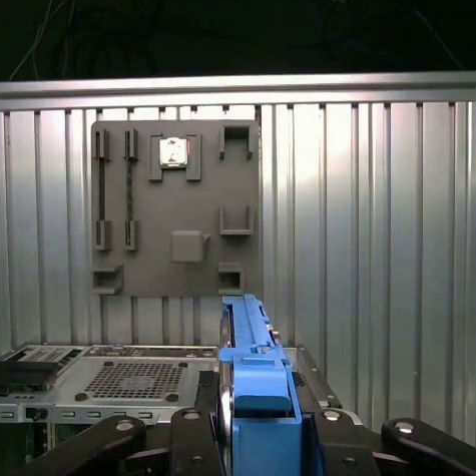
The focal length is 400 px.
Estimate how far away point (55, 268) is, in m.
0.509
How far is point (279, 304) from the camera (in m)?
0.502
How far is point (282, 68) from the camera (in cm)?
131.5
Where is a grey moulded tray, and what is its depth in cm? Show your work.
Location: (174, 184)
Opposite edges: (176, 121), (176, 296)
Span in pixels = 296 - 121 = 175 px
True span ≈ 21.6 cm
Distance from the camera = focal length × true span / span in pixels = 400 × 21.6 / 175 = 49.4 cm
